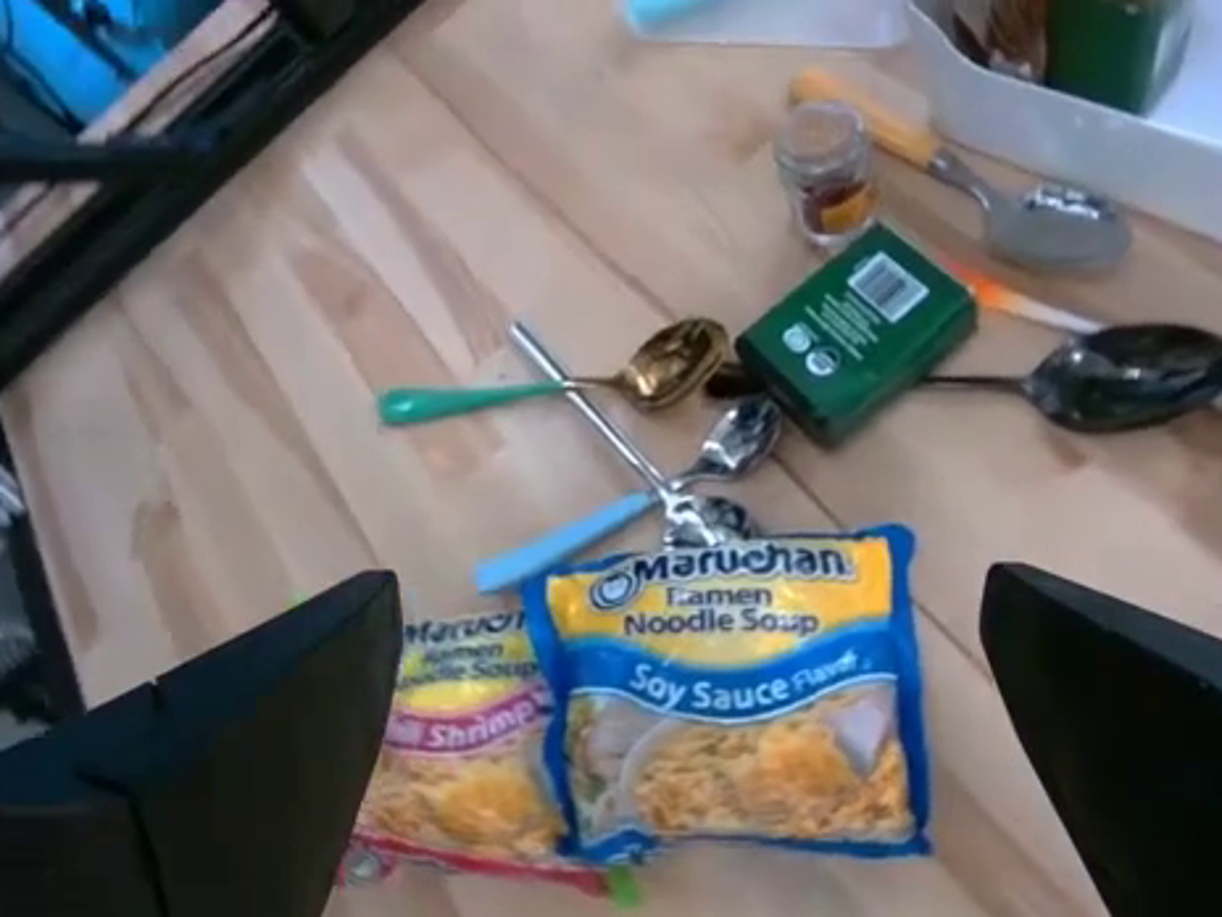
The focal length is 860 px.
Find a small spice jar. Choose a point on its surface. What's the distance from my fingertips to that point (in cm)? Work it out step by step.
Where the fingertips would meet: pixel (714, 615), depth ~ 10.9 cm
Small spice jar: pixel (825, 133), depth ~ 35.8 cm
Forward = object depth - fingertip depth = 35.8 - 10.9 = 24.9 cm
Right of the fingertips ~ 7.1 cm
Down from the fingertips ~ -15.9 cm
Total distance = sqrt(forward**2 + right**2 + down**2) = sqrt(24.9**2 + 7.1**2 + (-15.9)**2) = 30.4 cm
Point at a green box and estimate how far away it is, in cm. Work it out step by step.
Pixel: (873, 320)
Opposite edges: (781, 400), (937, 266)
Span in the image = sqrt((937 - 781)**2 + (400 - 266)**2) = 206 px
True span ~ 8.2 cm
Distance from the camera = focal length * true span / span in the image = 860 * 8.2 / 206 = 34.2 cm
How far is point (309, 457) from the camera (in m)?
0.472
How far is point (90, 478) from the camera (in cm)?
53.4
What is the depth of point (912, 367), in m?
0.341
